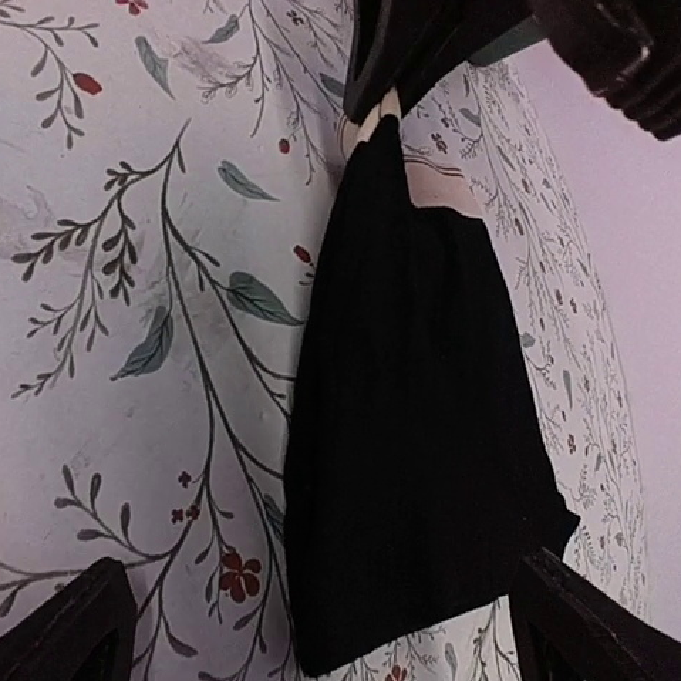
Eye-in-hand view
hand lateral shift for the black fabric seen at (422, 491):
right 42 millimeters
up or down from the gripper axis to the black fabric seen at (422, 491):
down
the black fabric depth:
187 millimeters
